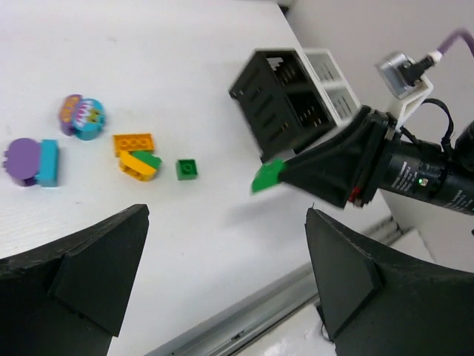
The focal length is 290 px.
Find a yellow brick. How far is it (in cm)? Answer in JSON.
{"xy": [133, 166], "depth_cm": 46.4}
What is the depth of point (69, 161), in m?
0.45
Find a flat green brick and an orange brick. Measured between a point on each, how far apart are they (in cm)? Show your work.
Flat green brick: pixel (187, 169), depth ≈ 52.3 cm
Orange brick: pixel (133, 142), depth ≈ 49.2 cm
Gap in the image plane ≈ 9.7 cm
Depth gap = 52.3 - 49.2 = 3.1 cm
Total distance = √(gap in the image plane² + depth gap²) = √(9.7² + 3.1²) = 10.2 cm
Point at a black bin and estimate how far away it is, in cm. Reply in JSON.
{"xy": [285, 104], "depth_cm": 52.3}
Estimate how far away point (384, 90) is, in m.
0.73
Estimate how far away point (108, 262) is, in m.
0.11
